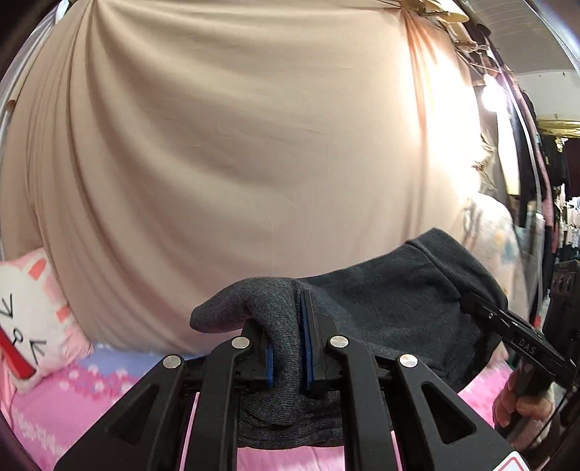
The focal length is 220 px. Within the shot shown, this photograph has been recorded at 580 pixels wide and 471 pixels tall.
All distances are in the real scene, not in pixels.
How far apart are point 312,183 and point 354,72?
0.291 m

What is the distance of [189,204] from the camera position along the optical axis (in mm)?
371

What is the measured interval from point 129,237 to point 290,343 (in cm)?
43.0

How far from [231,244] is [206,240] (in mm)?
48

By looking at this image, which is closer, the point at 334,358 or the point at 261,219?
the point at 334,358

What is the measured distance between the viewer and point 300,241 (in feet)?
1.535

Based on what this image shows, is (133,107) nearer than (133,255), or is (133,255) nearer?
(133,107)

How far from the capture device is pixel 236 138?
35.6cm

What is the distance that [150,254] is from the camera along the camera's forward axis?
0.390 meters

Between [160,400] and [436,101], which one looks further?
[436,101]

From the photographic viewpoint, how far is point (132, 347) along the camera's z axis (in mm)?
506

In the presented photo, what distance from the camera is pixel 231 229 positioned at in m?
0.410

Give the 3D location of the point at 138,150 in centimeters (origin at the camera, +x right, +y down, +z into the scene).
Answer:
(-27.2, -16.8, 31.2)

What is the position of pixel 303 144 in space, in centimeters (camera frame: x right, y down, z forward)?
(2.6, -19.0, 40.0)

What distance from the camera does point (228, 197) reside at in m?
0.389

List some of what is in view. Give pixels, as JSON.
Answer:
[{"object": "bed", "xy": [72, 405]}]

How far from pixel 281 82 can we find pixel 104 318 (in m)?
0.724

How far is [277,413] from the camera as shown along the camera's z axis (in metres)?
0.068
